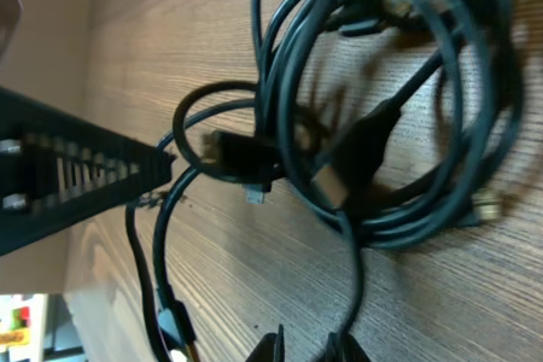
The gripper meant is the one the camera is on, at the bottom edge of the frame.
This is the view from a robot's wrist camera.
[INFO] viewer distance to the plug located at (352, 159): 6.4 inches
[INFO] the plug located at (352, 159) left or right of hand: right
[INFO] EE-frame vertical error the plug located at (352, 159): up: 0.9 inches
